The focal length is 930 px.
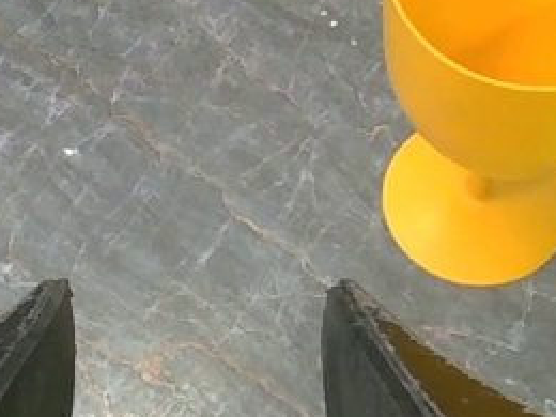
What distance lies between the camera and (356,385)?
0.115m

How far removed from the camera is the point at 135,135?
1.336 ft

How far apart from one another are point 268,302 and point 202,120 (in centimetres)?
8.9

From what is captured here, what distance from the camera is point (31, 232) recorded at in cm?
39.4

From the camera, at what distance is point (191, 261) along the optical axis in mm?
382

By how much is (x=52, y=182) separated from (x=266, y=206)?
9.6 centimetres

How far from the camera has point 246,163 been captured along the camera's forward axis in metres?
0.398

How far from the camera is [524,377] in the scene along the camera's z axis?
13.92 inches

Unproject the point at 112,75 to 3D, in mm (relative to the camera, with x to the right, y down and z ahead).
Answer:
(-77, -61, 420)

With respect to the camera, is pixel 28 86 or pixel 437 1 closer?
pixel 437 1

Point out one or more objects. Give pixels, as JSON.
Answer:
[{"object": "yellow glass", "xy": [537, 28]}]

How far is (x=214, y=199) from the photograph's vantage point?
0.392m

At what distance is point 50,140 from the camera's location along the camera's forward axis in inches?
16.15

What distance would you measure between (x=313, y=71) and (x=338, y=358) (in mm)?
295

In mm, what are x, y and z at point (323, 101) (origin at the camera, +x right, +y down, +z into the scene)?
(19, -47, 406)

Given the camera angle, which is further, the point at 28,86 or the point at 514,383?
the point at 28,86

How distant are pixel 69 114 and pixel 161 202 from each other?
6.4cm
